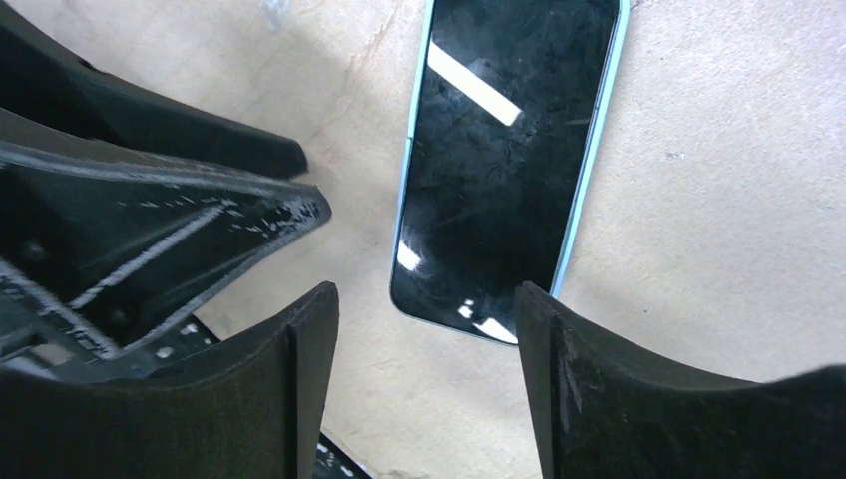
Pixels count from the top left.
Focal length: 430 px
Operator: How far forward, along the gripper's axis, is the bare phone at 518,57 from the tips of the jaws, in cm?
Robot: 7.6 centimetres
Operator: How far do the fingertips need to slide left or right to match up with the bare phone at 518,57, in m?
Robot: right by 0.034 metres
